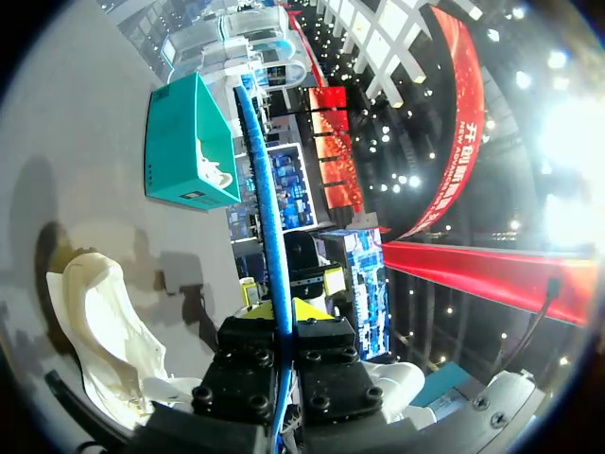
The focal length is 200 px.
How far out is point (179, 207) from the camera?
48.4 cm

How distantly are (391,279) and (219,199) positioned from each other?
6092 millimetres

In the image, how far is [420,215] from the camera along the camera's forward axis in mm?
4186

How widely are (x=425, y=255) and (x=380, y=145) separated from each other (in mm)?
3514

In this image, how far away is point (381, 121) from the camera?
4.937 meters

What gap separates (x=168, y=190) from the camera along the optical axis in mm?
354

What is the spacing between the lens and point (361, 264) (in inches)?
103.38

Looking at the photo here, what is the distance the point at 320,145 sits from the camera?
616.4cm

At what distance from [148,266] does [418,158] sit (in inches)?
205.34

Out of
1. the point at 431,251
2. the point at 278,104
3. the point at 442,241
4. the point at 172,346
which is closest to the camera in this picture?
the point at 172,346

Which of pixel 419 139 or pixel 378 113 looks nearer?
pixel 419 139

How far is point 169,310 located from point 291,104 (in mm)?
7139

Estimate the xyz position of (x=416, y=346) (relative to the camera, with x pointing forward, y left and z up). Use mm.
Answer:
(4431, -3621, -3620)

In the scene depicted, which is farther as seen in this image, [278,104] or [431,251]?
[278,104]

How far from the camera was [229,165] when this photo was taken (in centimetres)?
69.8

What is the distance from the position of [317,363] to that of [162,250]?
1.433ft

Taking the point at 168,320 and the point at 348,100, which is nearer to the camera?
the point at 168,320

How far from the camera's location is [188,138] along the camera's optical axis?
336 millimetres

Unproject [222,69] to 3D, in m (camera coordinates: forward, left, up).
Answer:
(3.432, 1.759, 3.745)

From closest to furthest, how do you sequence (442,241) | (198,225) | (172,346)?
1. (172,346)
2. (198,225)
3. (442,241)

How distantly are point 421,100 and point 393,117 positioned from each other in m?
1.113

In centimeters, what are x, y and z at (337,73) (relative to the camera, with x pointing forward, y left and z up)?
(568.9, -153.3, 566.9)

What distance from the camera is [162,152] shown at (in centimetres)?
33.5
